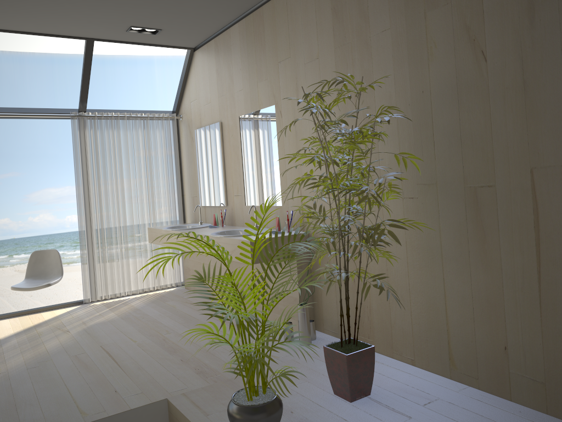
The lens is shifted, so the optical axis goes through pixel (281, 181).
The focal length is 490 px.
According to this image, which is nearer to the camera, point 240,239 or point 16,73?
point 240,239

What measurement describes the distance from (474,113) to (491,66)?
0.25 meters

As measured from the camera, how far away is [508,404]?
2.42 m

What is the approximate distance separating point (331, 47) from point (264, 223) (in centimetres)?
171

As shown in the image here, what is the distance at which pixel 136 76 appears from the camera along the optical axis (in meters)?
15.4

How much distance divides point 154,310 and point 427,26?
3.67 m

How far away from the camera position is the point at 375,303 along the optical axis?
325 centimetres

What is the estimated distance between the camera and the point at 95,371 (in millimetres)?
3274

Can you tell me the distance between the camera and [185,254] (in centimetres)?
572

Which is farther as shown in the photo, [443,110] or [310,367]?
[310,367]

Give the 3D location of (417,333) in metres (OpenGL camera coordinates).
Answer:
(0.83, -0.92, -2.95)

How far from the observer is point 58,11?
162 inches

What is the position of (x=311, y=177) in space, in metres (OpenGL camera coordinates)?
(0.16, 0.02, -2.58)

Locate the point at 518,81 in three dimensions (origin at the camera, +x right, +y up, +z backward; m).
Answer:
(1.14, 0.48, -2.32)

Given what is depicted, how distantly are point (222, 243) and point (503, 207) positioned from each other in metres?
2.23

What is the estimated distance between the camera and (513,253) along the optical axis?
2.40 m

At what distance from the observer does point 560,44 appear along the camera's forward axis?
2.16 metres

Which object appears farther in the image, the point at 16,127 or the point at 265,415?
the point at 16,127

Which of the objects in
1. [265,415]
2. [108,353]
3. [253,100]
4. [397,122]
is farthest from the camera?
[253,100]

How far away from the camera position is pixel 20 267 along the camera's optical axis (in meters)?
14.0

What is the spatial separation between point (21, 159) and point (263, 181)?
12.3m

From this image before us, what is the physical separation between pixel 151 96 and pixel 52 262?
11379 millimetres

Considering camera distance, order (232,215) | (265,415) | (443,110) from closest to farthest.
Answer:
(265,415), (443,110), (232,215)
